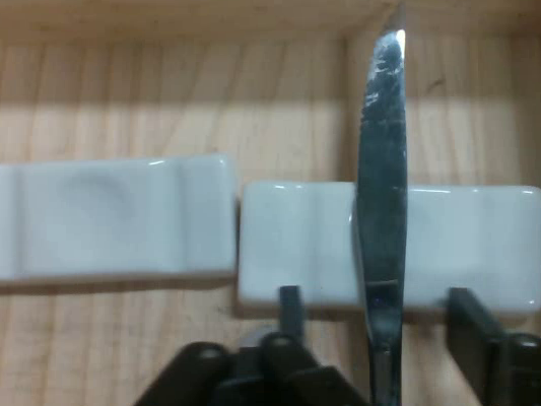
(1) Report the depth value at the knife at (x=381, y=166). Give it in inches. Roughly is fine. Number only.
Solution: 9
(2) Please tell me the depth of the spot at pixel (x=287, y=122) as seen from the camera. Give it in inches. Roughly is fine. Number only.
Solution: 10
(3) Is it more than 20 inches from the camera to the spot at pixel (x=16, y=343)? Return a boolean.
Solution: false
